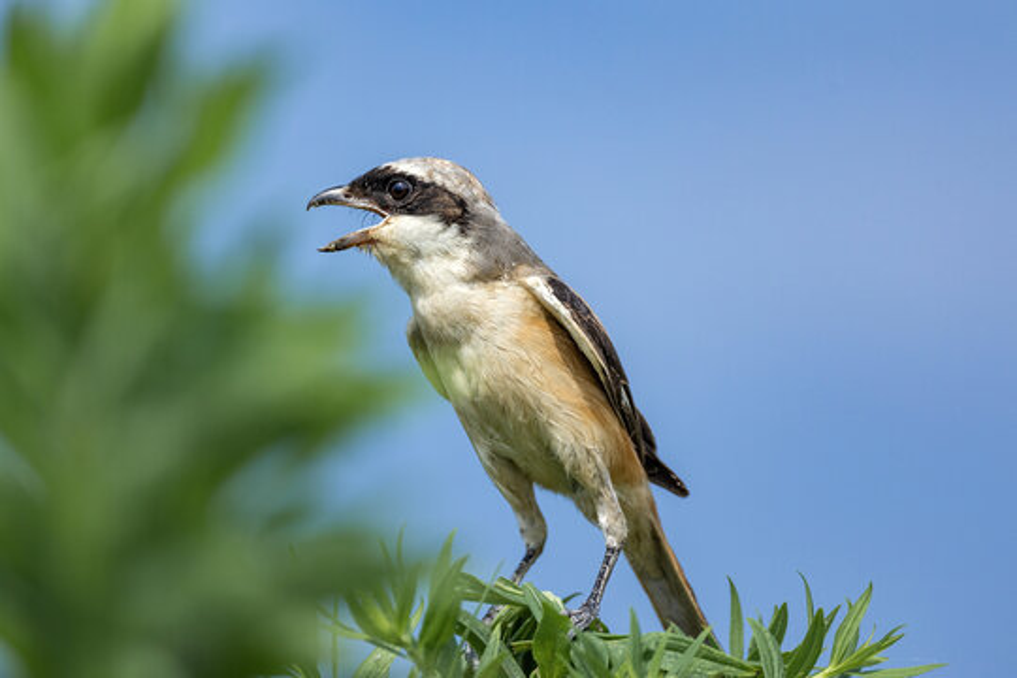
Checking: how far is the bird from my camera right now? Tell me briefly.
About 51.3cm.
